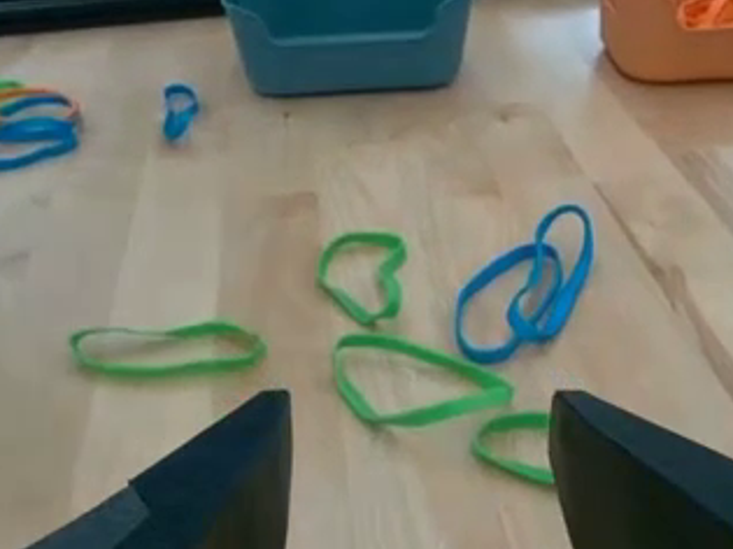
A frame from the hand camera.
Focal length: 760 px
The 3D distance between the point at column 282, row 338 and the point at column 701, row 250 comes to 7.5 inches.
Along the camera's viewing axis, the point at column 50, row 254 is 14.2 inches out.
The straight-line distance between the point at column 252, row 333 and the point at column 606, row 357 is 5.5 inches.
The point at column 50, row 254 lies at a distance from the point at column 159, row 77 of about 8.1 inches.
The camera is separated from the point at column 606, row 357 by 11.3 inches.
